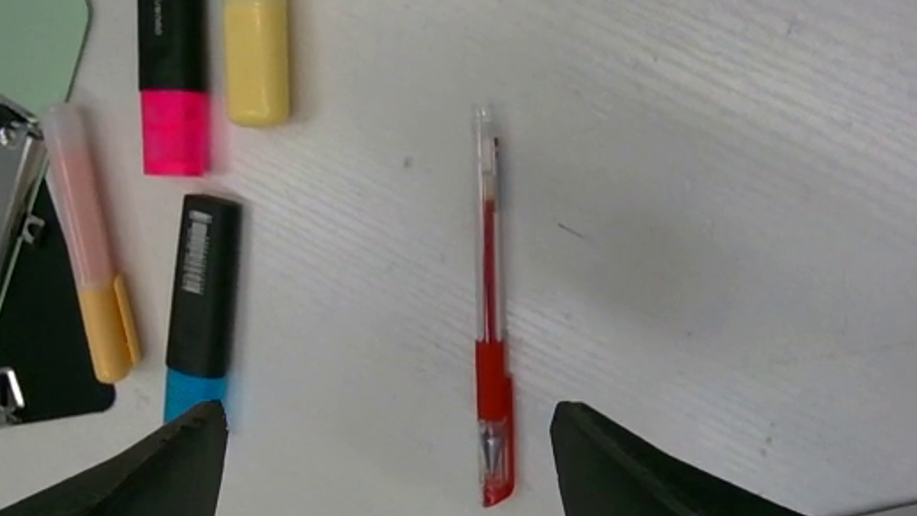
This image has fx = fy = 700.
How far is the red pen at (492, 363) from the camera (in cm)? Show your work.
True span ≈ 14.4 cm
Opposite edges: (483, 110), (498, 502)
Span in the image = √((498 − 483)² + (502 − 110)²) = 392 px
Distance = focal length × true span ÷ span in the image = 700 × 14.4 ÷ 392 = 25.7 cm
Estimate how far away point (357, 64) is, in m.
0.247
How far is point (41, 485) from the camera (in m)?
0.359
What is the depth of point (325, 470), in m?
0.294
